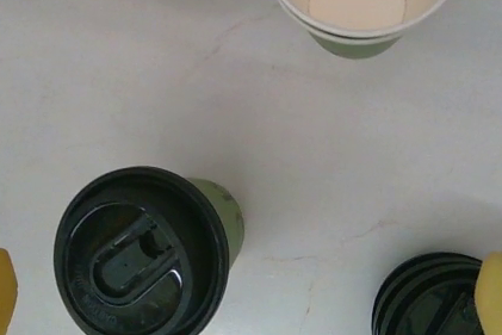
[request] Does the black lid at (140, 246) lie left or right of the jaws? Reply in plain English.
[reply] Left, judging by the image.
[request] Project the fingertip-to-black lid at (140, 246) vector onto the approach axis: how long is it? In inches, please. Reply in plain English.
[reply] 3.5 inches forward.
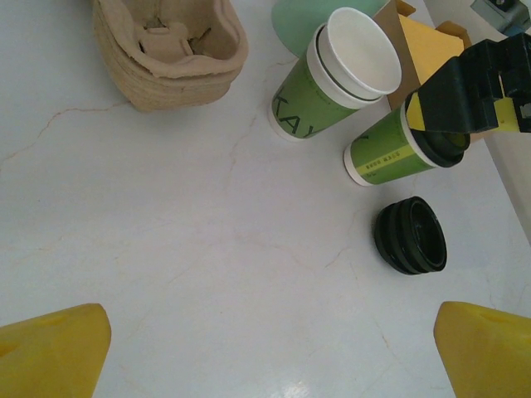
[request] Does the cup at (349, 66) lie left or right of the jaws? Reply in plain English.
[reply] Right, judging by the image.
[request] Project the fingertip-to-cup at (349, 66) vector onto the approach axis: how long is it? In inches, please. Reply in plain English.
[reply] 9.4 inches forward.
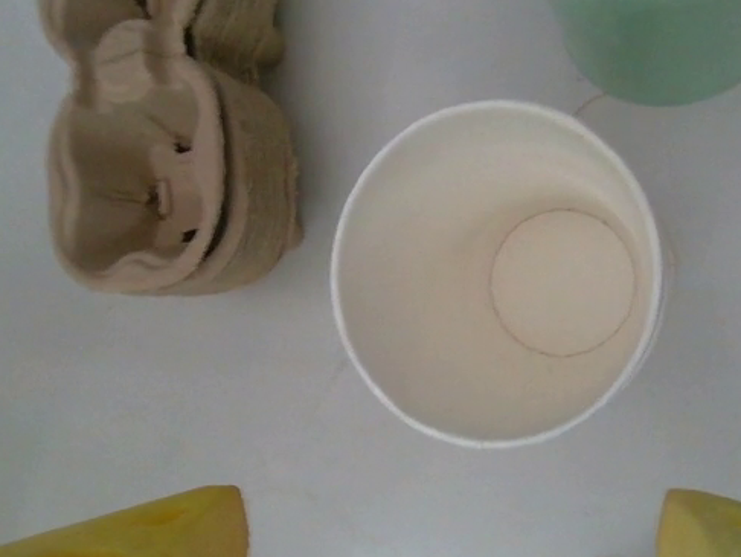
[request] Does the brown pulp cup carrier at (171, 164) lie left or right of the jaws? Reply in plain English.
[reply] Left, judging by the image.
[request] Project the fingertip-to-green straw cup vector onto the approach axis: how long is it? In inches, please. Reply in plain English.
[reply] 5.6 inches forward.
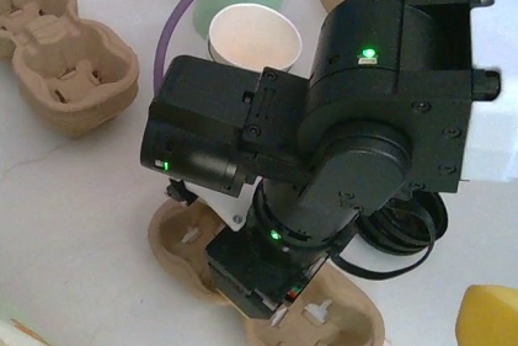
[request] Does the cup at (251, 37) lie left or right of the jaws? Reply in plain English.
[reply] Right, judging by the image.
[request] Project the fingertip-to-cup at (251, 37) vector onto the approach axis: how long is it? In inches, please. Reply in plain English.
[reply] 15.4 inches forward.
